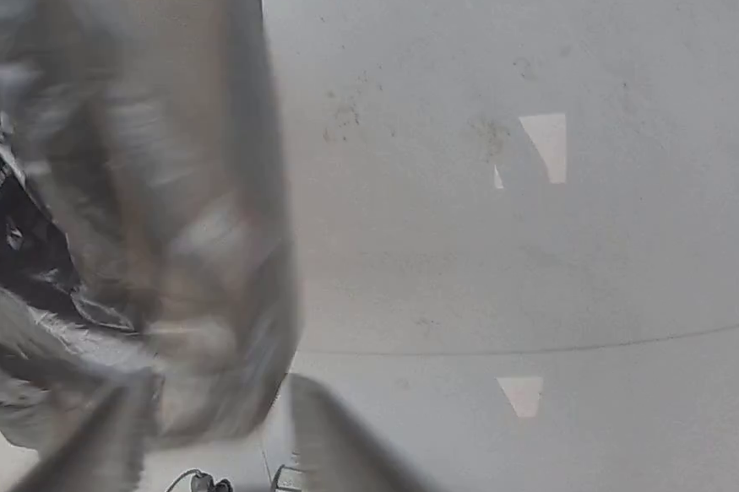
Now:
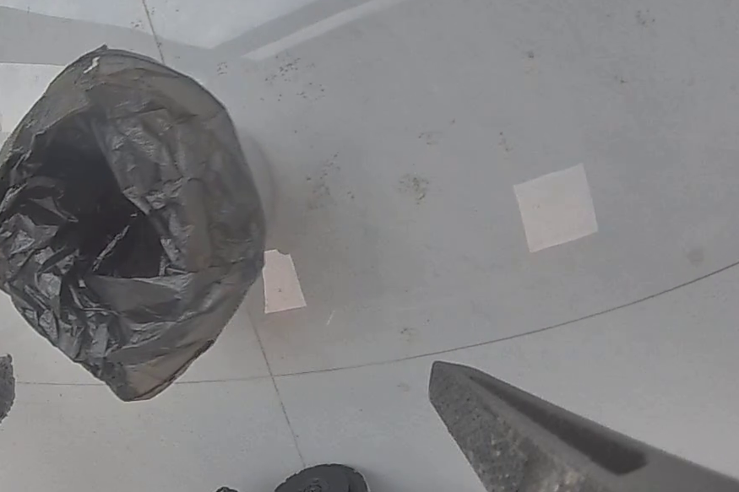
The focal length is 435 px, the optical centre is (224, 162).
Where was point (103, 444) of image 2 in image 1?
hidden
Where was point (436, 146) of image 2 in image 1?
[531, 82]
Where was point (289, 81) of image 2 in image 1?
out of view
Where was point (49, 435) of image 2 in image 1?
out of view
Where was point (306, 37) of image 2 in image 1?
out of view
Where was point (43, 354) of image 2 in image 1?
out of view
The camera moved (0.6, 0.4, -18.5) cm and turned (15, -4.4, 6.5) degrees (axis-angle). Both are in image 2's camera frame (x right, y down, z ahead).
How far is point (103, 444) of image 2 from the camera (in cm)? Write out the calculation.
Match in image 1: hidden, so can't triangulate
Estimated depth ≈ 72.4 cm
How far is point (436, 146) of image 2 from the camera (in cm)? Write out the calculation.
Match in image 1: (531, 82)
Lens distortion: too large to triangulate
Estimated depth ≈ 44.4 cm
